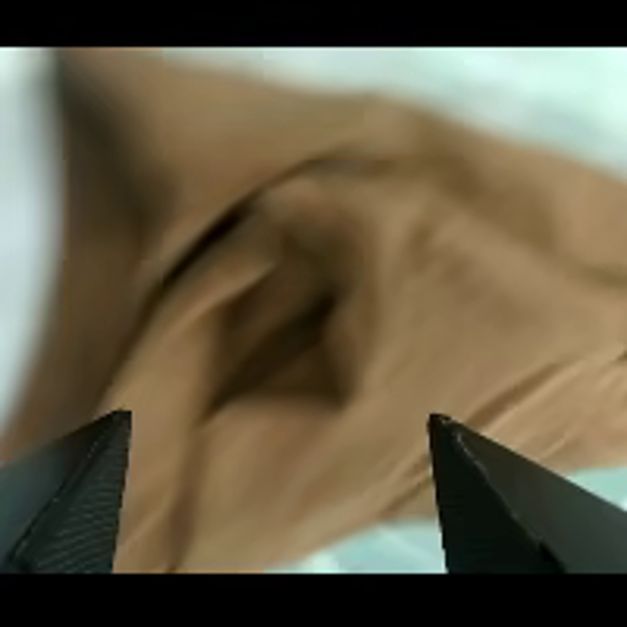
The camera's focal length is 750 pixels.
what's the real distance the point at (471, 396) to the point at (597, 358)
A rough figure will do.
approx 9 centimetres
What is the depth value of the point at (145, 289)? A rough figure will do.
22 centimetres from the camera.
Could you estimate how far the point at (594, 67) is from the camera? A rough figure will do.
That's 29 centimetres.
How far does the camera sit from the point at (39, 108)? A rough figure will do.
18 centimetres, roughly.
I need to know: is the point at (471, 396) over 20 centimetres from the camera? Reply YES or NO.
YES
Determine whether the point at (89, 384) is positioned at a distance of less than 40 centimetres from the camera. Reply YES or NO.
YES
